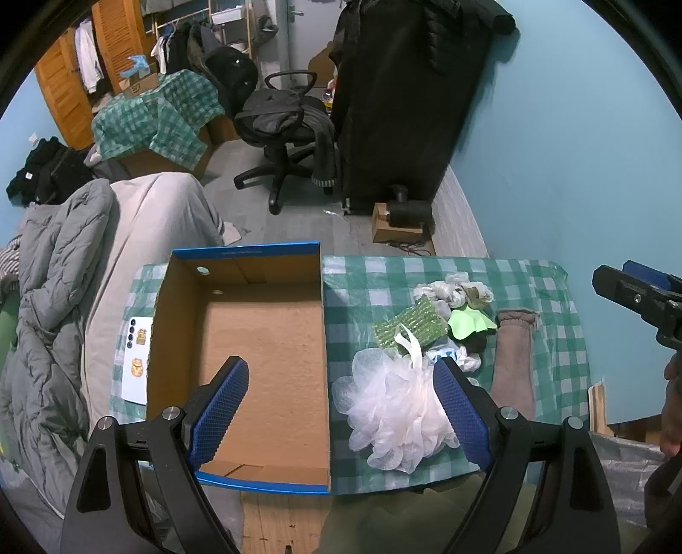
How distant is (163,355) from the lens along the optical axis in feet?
0.938

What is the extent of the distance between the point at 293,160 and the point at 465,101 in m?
1.040

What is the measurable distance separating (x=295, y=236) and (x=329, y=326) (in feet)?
3.274

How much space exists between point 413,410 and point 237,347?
268 mm

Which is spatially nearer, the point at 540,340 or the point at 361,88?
the point at 540,340

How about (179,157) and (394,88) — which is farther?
(179,157)

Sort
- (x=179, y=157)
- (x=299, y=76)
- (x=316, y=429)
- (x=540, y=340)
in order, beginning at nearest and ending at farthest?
(x=316, y=429), (x=540, y=340), (x=179, y=157), (x=299, y=76)

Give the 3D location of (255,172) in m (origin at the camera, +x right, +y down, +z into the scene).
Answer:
(-0.498, -0.680, 1.394)

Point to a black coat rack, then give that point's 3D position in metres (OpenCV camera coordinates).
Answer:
(396, 98), at (0.204, -0.675, 0.743)

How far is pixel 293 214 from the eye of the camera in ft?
4.552

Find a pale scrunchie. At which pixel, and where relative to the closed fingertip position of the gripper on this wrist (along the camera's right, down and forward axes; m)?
(456,290), offset (0.185, -0.030, 0.254)

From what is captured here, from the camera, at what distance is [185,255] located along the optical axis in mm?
333

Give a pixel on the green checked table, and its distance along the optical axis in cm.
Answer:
(550, 281), 45.9 cm

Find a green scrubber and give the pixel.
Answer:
(408, 326)

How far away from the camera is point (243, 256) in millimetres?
348

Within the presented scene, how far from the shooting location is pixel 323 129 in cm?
103.9

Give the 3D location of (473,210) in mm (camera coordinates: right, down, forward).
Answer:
(527, -301, 897)

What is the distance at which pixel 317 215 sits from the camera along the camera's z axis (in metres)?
1.389

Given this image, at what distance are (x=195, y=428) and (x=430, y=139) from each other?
1.149 metres

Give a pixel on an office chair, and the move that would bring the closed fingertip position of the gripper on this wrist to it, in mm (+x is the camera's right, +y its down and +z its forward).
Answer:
[278, 165], offset (-351, -734, 1226)

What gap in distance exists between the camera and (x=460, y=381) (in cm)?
8.7

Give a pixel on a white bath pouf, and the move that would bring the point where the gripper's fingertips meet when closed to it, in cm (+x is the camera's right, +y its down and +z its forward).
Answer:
(392, 409), offset (5.6, 9.2, 11.7)

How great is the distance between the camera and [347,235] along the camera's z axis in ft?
4.397
